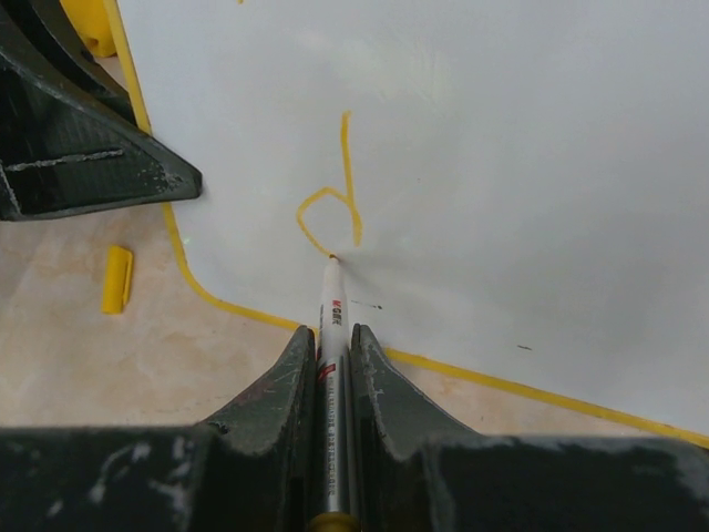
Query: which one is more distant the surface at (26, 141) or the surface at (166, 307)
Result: the surface at (166, 307)
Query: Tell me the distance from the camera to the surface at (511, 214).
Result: ~16.6 centimeters
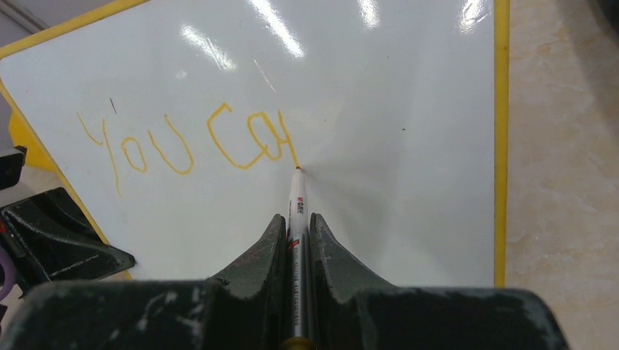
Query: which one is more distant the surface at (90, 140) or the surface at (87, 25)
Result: the surface at (90, 140)
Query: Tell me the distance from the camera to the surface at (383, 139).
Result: ~17.8 centimeters
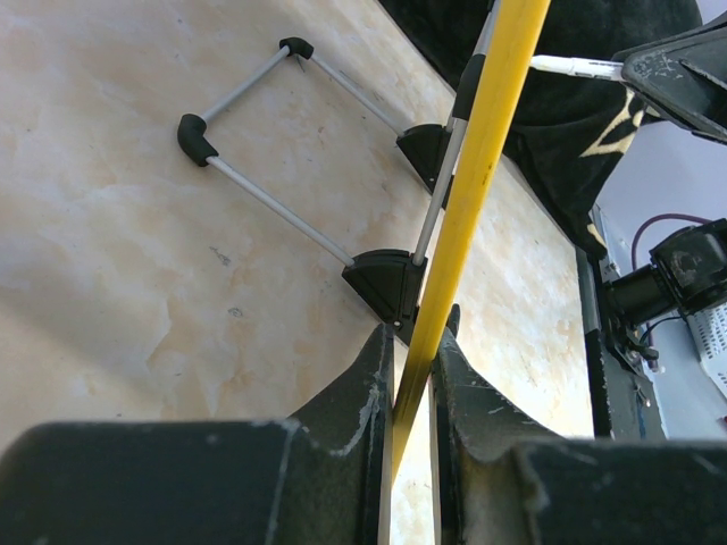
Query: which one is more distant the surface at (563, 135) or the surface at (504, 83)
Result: the surface at (563, 135)
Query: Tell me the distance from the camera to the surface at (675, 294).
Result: ~51.5 centimeters
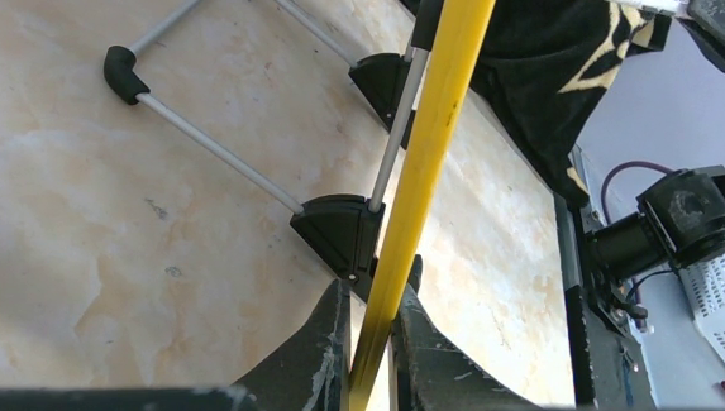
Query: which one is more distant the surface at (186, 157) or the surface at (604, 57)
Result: the surface at (604, 57)
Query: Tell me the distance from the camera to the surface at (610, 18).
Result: ~53.9 centimeters
